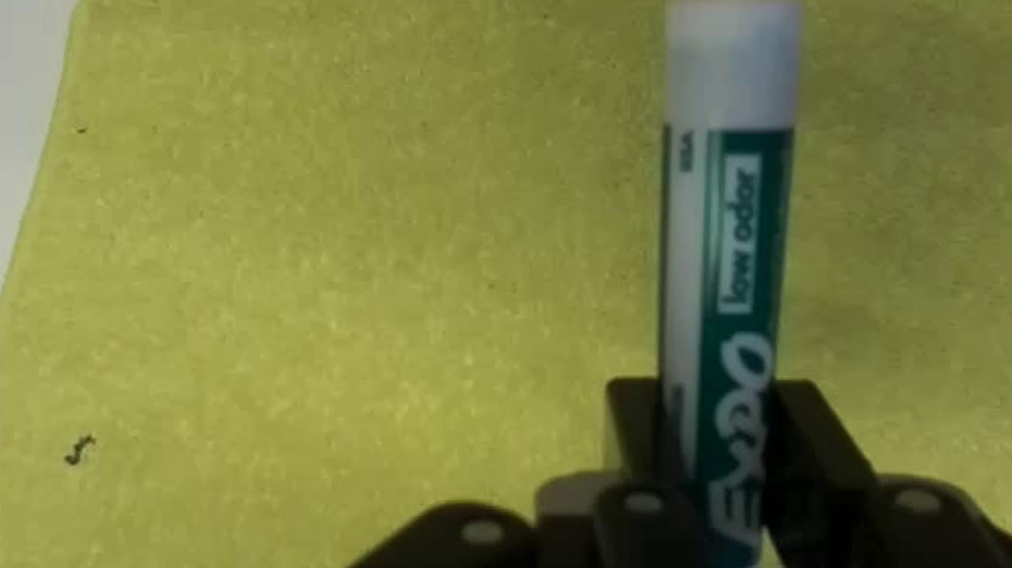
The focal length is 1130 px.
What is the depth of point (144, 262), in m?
0.307
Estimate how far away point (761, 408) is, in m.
0.159
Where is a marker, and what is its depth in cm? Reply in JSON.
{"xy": [729, 34], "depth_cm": 14.9}
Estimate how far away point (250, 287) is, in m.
0.305
